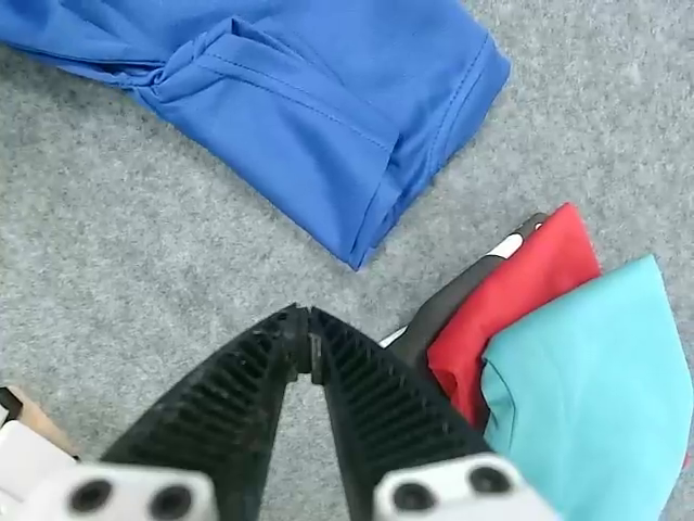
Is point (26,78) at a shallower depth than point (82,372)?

yes

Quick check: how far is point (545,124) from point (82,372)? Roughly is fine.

roughly 12 in

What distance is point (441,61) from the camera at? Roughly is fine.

roughly 10 in

